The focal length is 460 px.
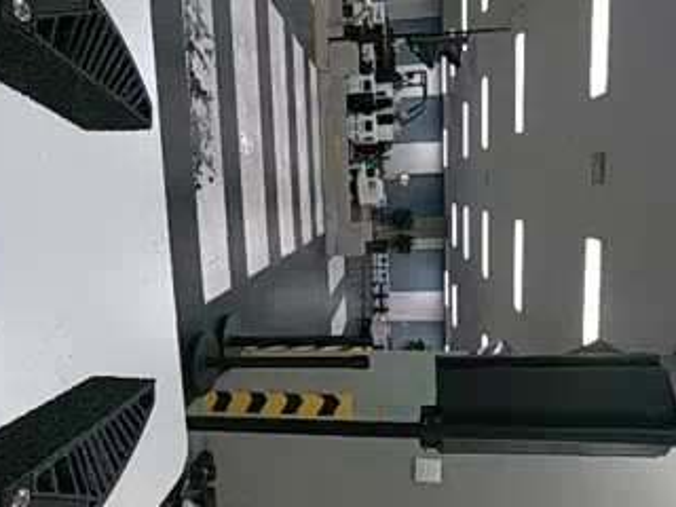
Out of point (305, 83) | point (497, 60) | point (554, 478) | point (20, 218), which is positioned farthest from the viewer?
point (497, 60)

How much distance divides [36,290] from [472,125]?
10122 mm

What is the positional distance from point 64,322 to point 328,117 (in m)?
6.947

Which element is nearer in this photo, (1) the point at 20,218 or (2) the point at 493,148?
(1) the point at 20,218

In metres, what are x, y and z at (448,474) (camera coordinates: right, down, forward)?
(0.543, 1.085, 2.264)

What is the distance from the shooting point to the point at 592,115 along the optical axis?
390.0cm

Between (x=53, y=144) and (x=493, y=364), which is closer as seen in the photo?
(x=53, y=144)

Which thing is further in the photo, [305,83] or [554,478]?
[305,83]

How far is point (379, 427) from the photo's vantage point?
4.847 ft

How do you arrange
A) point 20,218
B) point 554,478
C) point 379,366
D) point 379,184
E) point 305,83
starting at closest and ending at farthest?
point 20,218 < point 554,478 < point 379,366 < point 305,83 < point 379,184

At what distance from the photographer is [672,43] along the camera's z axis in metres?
2.785

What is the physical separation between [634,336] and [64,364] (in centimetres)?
371.0

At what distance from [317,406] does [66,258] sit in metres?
2.055

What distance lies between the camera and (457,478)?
88.94 inches

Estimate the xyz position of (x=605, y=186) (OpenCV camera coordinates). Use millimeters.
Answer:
(2121, -530, 3687)

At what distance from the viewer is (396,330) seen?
13401mm

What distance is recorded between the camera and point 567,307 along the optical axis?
4.565 meters

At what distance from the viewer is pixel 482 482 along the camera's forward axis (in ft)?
7.368

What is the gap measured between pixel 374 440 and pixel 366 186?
286.73 inches

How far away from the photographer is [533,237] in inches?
222.46

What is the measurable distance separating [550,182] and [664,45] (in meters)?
2.188

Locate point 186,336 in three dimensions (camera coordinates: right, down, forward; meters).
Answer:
(-0.754, 0.417, 2.266)

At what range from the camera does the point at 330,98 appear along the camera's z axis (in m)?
7.121
